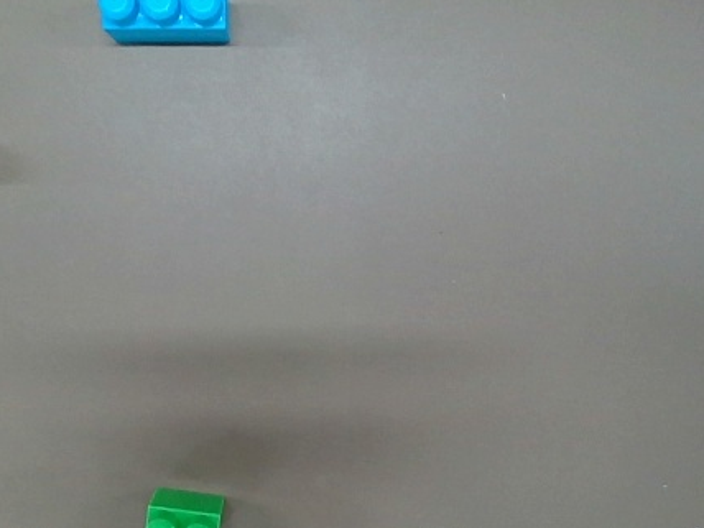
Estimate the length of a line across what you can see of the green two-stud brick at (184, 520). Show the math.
Physical size ≈ 6.2 cm
Opposite edges: (147, 515), (220, 525)
Size in pixels = √((220 - 147)² + (525 - 515)²) = 74 px
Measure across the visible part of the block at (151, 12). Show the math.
Physical size ≈ 9.3 cm
Opposite edges: (101, 12), (227, 12)
Size in pixels = 227 - 101 = 126 px
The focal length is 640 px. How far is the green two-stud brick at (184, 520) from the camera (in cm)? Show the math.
Depth = focal length × physical size / size in pixels = 640 × 6.2 / 74 = 53.6 cm
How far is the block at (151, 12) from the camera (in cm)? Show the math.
Depth = focal length × physical size / size in pixels = 640 × 9.3 / 126 = 47.2 cm
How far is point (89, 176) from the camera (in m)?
0.534
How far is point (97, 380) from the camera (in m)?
0.562
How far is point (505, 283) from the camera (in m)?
0.549
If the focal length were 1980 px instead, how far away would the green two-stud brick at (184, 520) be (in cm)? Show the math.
Depth = focal length × physical size / size in pixels = 1980 × 6.2 / 74 = 165.9 cm
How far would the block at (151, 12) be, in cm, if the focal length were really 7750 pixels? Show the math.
Depth = focal length × physical size / size in pixels = 7750 × 9.3 / 126 = 572.0 cm
